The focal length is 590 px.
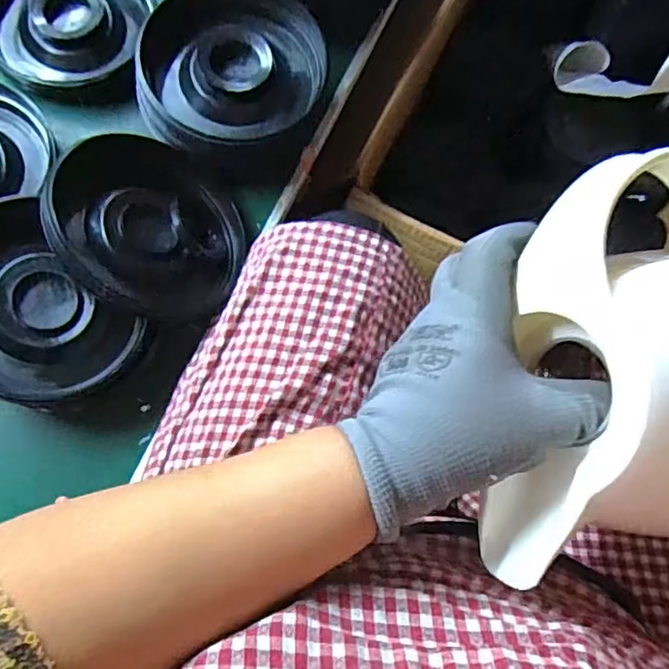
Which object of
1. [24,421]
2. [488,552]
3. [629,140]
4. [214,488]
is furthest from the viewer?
[629,140]

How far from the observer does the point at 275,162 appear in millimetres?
554

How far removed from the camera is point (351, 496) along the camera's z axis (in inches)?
9.42

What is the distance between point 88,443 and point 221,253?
189mm

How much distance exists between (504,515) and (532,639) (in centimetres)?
5.5

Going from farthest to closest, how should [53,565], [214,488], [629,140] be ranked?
[629,140] → [214,488] → [53,565]

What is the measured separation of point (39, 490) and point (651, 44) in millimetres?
952

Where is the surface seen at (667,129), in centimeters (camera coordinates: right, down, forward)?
(44.5, -27.4, 82.8)

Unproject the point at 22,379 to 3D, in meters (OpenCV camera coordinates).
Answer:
(-0.234, 0.034, 0.433)

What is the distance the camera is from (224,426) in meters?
0.40

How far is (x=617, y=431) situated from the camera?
0.775ft

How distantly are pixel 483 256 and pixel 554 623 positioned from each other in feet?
0.54

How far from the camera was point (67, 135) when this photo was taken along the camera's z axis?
0.53 meters

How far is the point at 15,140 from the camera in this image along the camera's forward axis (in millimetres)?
505

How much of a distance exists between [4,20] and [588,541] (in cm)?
65.7

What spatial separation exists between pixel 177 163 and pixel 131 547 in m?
0.36

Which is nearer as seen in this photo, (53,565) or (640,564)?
(53,565)

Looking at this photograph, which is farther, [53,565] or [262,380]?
[262,380]

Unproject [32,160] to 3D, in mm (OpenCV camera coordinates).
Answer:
(-263, -152, 509)

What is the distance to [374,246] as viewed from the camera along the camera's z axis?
458 mm

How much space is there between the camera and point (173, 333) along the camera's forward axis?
0.47 m

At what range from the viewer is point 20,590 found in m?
0.21

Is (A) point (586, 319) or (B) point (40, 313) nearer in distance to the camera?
(A) point (586, 319)
